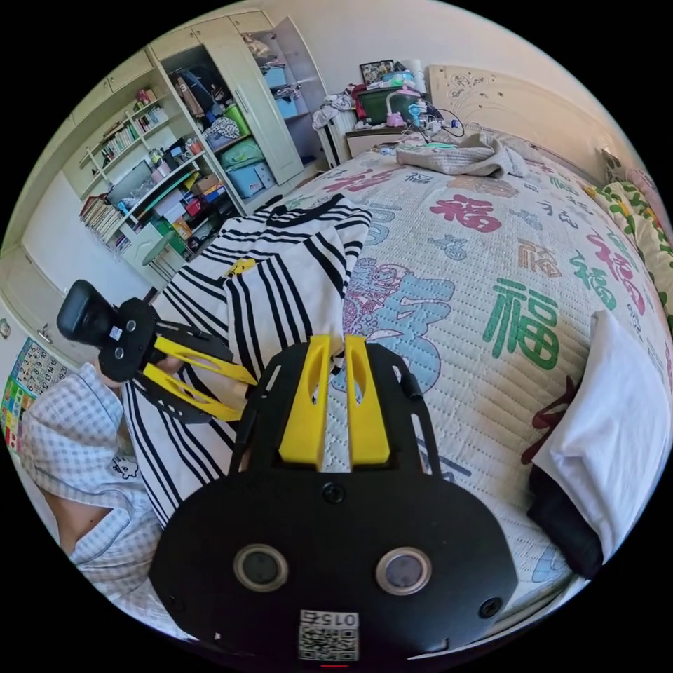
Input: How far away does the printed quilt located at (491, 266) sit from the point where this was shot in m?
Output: I'd estimate 0.191m.
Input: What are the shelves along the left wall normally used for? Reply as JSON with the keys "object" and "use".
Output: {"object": "shelves", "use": "storing and displaying books and other household items"}
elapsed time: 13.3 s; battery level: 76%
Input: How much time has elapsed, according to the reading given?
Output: 13.3 s
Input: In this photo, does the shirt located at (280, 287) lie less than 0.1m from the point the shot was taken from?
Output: No.
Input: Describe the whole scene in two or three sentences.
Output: This is a fisheye view of a lived-in bedroom, with a bed covered by a pale quilt printed with colourful Chinese characters. Clothes lie on the bed, including a black-and-white striped one, and a person in checked clothing is at the left. Behind the bed are full shelves, an open wardrobe and a cluttered bedside area.
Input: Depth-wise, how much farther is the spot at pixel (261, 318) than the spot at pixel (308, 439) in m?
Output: 0.191m.
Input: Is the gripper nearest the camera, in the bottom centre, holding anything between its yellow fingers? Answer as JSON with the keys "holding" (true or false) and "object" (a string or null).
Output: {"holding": false, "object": null}
